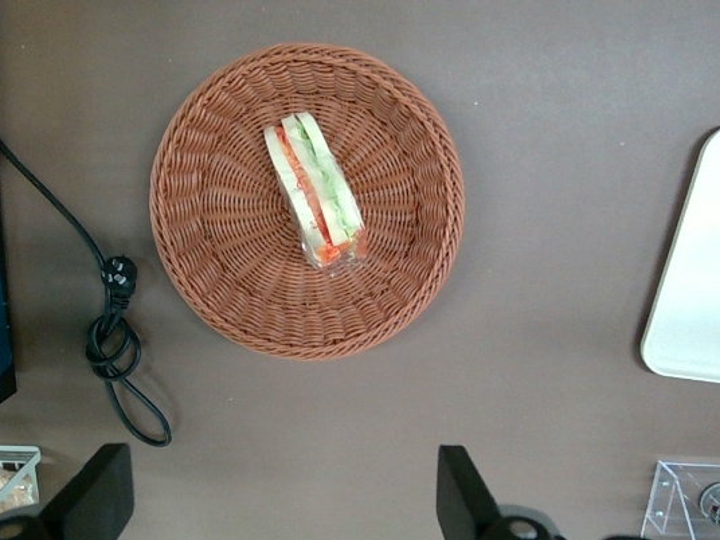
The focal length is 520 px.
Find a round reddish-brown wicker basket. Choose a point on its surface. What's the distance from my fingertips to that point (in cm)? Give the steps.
Where the fingertips would meet: pixel (288, 453), depth ~ 16.3 cm
Round reddish-brown wicker basket: pixel (204, 226), depth ~ 53.6 cm
Forward = object depth - fingertip depth = 53.6 - 16.3 = 37.3 cm
Right of the fingertips ~ -11.4 cm
Down from the fingertips ~ -11.4 cm
Straight-line distance = sqrt(forward**2 + right**2 + down**2) = sqrt(37.3**2 + (-11.4)**2 + (-11.4)**2) = 40.6 cm
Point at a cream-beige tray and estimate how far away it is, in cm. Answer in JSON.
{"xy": [713, 267], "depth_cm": 53.3}
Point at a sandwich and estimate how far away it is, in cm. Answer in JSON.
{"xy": [315, 195], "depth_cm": 44.0}
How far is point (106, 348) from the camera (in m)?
0.58
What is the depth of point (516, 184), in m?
0.52
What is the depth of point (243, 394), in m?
0.59
